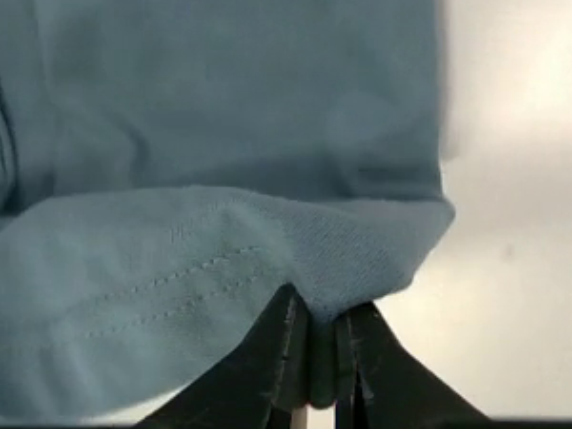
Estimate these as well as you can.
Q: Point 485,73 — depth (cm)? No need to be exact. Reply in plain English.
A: The camera is separated from point 485,73 by 22 cm.
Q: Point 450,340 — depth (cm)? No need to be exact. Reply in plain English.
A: The camera is separated from point 450,340 by 26 cm.
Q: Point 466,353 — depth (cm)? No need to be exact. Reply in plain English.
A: The camera is separated from point 466,353 by 27 cm.
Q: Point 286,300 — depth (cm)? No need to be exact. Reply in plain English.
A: The camera is separated from point 286,300 by 13 cm.
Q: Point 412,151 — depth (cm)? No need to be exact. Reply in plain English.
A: The camera is separated from point 412,151 by 23 cm.
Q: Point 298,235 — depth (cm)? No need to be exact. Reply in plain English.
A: The camera is separated from point 298,235 by 14 cm.
